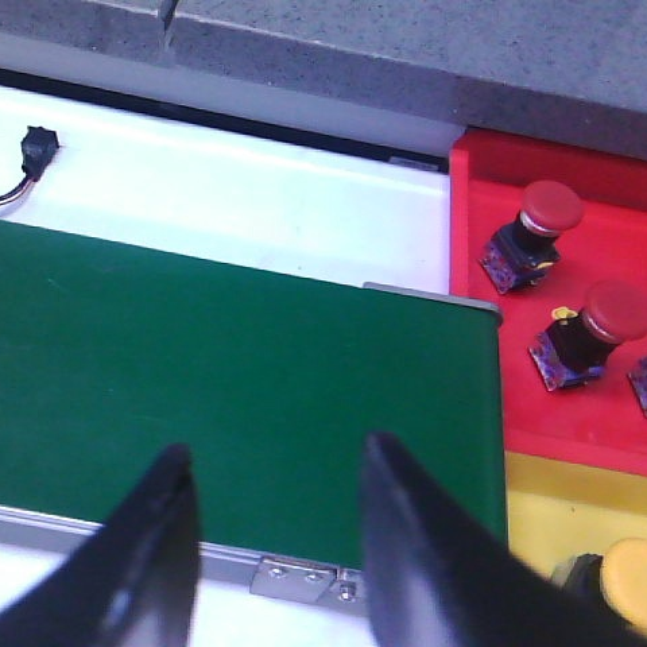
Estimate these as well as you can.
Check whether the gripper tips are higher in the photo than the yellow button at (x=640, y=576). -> yes
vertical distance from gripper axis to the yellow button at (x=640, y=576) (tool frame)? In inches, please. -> 5.4 in down
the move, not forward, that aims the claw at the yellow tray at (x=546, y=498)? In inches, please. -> 6.0 in to the right and 6.4 in down
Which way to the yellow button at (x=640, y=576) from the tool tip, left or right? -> right
